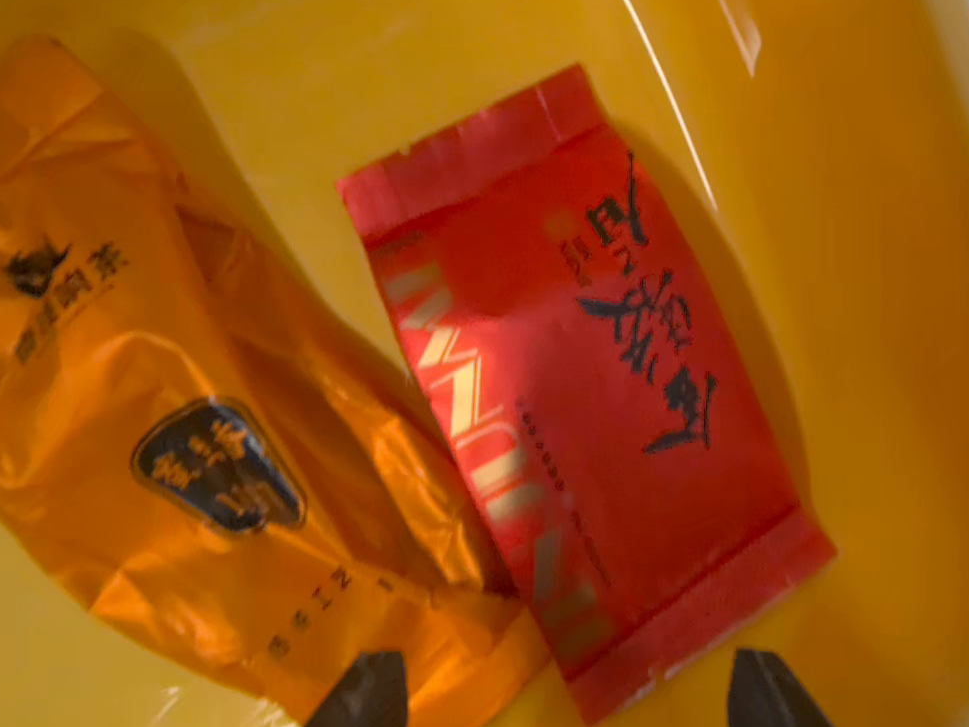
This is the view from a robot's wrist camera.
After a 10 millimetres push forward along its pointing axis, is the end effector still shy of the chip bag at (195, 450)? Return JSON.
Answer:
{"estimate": true}
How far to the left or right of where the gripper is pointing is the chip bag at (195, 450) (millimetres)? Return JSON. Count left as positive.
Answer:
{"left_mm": 64}
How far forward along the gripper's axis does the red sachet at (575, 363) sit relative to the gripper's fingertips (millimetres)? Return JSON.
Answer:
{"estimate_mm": 40}
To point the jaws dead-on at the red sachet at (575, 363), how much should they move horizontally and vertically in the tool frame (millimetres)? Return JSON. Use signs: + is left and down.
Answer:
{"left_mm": 1, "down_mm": -26}
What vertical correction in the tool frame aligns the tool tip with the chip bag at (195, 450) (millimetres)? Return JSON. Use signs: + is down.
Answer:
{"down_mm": -18}
